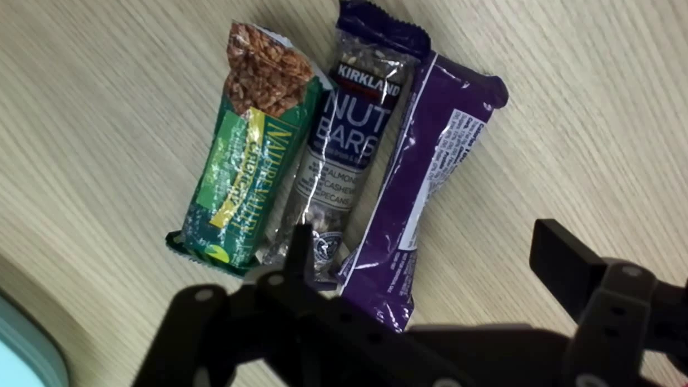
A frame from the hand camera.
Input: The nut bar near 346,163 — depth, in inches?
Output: Approximately 7.7 inches
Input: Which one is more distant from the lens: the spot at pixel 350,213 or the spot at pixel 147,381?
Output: The spot at pixel 350,213
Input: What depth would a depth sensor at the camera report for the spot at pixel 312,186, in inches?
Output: Approximately 7.9 inches
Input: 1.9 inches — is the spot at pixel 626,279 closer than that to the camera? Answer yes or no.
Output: No
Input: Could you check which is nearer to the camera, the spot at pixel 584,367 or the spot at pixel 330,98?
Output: The spot at pixel 584,367
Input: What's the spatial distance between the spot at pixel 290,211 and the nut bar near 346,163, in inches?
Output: Approximately 1.6 inches
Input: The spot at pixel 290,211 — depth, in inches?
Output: Approximately 8.3 inches
